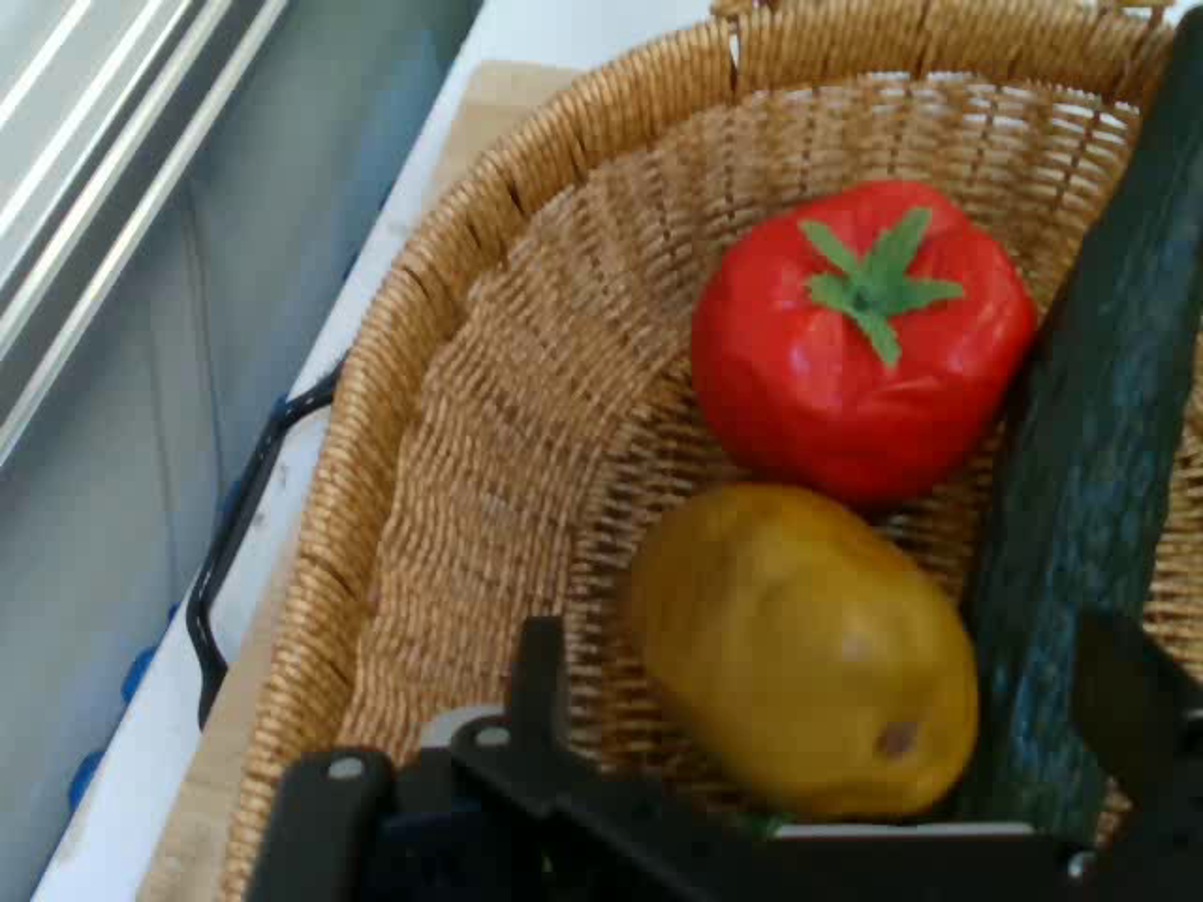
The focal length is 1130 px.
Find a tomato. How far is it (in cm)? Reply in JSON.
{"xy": [867, 320], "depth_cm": 25.0}
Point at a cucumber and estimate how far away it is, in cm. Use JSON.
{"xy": [1072, 530], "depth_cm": 23.1}
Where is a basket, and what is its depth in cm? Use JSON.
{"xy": [515, 427], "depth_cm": 30.3}
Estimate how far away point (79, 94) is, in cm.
44.3
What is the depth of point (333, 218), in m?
0.768
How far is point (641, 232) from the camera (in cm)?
31.6
